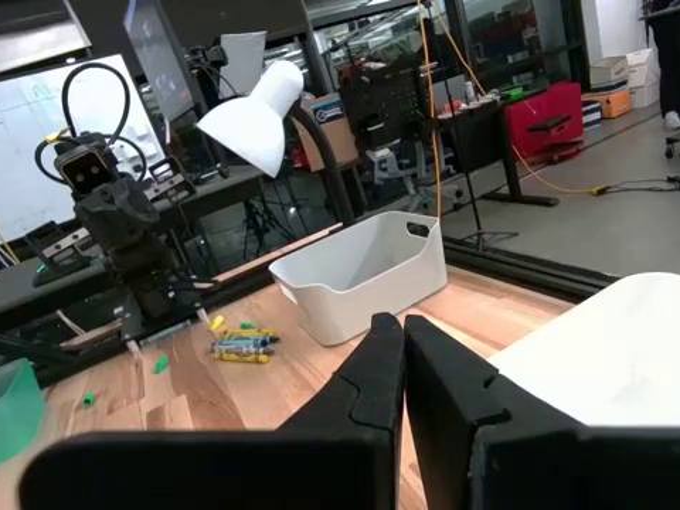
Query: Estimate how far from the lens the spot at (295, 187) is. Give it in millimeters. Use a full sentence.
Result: Looking through the camera, the spot at (295, 187) is about 3327 mm away.
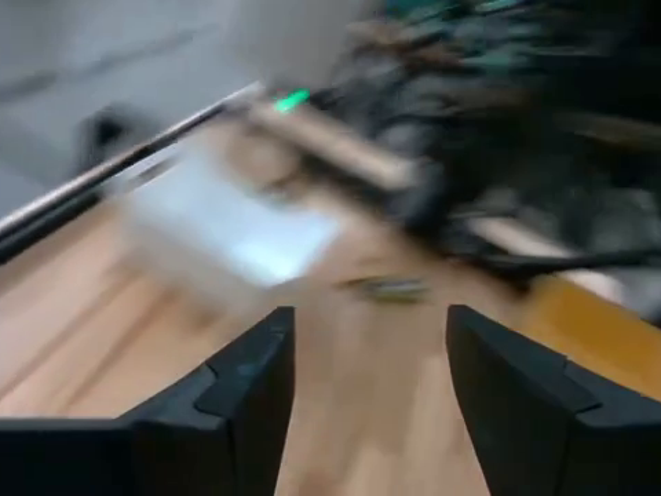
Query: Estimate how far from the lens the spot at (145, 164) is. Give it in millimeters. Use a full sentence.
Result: Looking through the camera, the spot at (145, 164) is about 450 mm away.
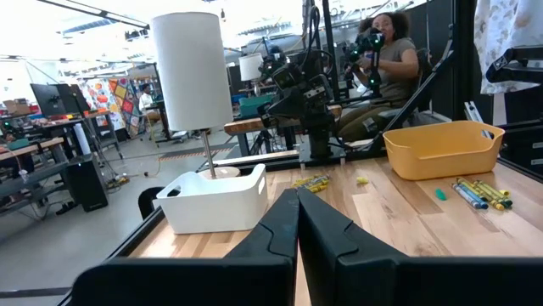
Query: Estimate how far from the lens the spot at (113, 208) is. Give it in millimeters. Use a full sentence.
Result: Looking through the camera, the spot at (113, 208) is about 3160 mm away.
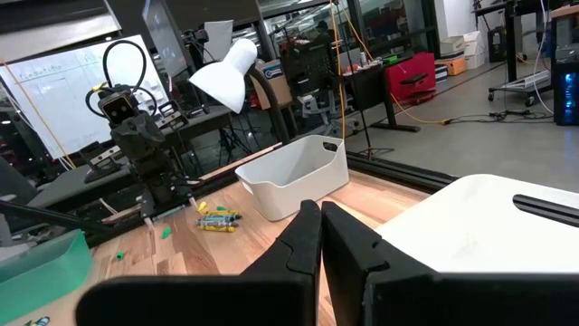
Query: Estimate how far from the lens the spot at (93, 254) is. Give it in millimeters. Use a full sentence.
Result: Looking through the camera, the spot at (93, 254) is about 614 mm away.
